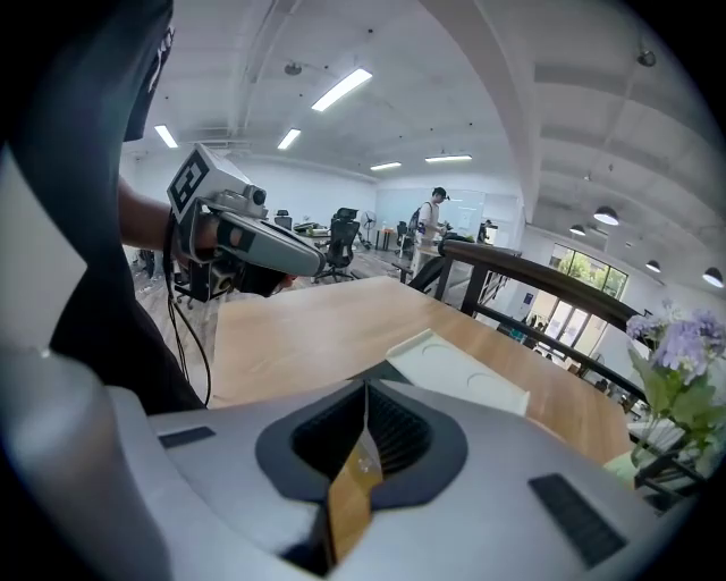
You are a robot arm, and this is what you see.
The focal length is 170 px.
Prompt: How far off is the lid located at [461, 370] from whoever took this picture?
Response: 0.276 m.

Prompt: Who is nearer to the camera, the spot at pixel [511, 269] or the spot at pixel [498, 402]?
Response: The spot at pixel [498, 402].

Prompt: Estimate, in the real 3D scene, the distance from the spot at pixel [498, 402] to the lid located at [461, 370].
Response: 0.087 m.

Prompt: Between the spot at pixel [477, 396] and the spot at pixel [362, 176], which is at greater depth?
Response: The spot at pixel [362, 176].

Prompt: Compute the depth of the spot at pixel [439, 406] in camera coordinates.
Response: 0.063 m.

